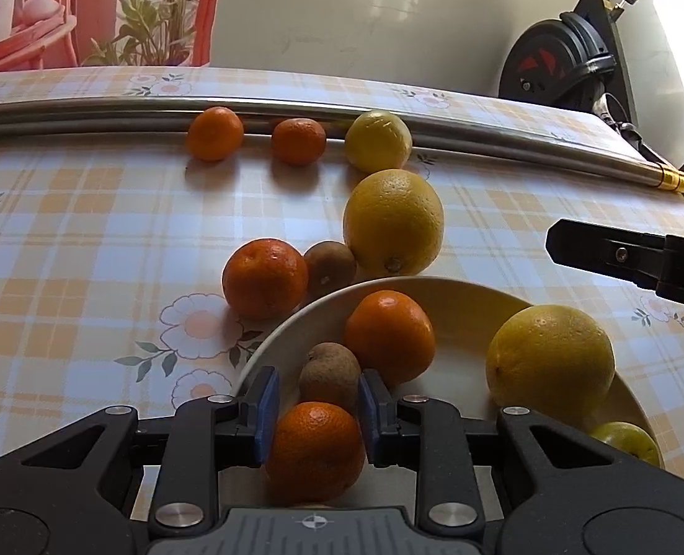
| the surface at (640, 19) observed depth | 103.2 cm |
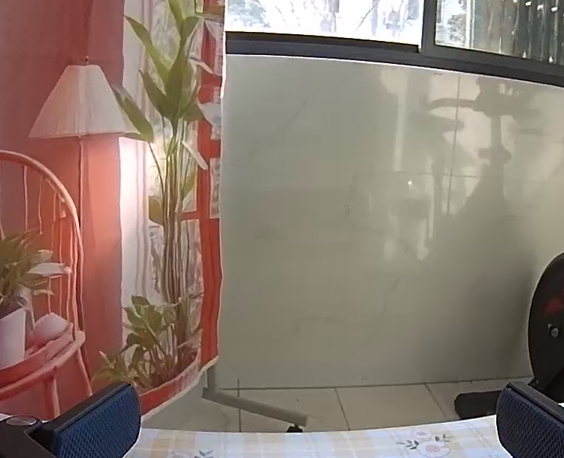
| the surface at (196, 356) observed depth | 131.3 cm |
